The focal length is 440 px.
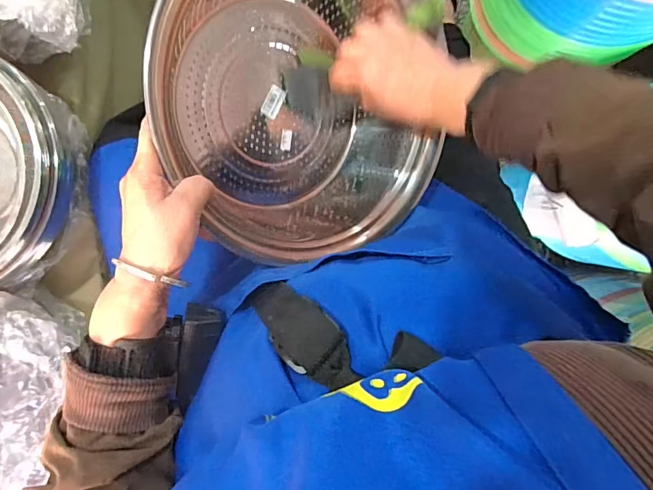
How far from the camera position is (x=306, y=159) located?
1.615 ft

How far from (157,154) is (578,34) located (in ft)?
2.150

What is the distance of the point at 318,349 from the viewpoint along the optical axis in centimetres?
26.0

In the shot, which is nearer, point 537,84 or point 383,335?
point 383,335

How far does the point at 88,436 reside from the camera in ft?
0.904

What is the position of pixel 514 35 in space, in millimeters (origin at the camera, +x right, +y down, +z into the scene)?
(299, -342, 751)

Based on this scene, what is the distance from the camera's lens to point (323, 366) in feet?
0.854

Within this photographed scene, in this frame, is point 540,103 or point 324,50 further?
point 324,50

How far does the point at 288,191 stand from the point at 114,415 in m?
0.286

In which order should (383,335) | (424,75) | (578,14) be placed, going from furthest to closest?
(578,14)
(424,75)
(383,335)

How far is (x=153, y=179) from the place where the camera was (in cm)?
29.9

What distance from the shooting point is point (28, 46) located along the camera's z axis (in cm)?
47.8

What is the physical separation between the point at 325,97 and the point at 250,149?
10.4 cm

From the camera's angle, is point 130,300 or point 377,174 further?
point 377,174

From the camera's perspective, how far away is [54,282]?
1.762ft

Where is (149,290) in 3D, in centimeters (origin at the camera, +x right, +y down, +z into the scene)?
(-12.4, 3.2, 29.1)

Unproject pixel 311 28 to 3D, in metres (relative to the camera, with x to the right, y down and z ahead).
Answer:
(-0.020, -0.234, 0.467)

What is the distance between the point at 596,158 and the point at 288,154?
287 mm

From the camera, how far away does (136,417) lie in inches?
11.50

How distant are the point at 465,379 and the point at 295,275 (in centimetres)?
17.0

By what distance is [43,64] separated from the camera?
52.2 centimetres

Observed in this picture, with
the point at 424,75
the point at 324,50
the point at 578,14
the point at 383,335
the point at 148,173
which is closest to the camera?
the point at 383,335

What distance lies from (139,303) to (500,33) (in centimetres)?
74.2
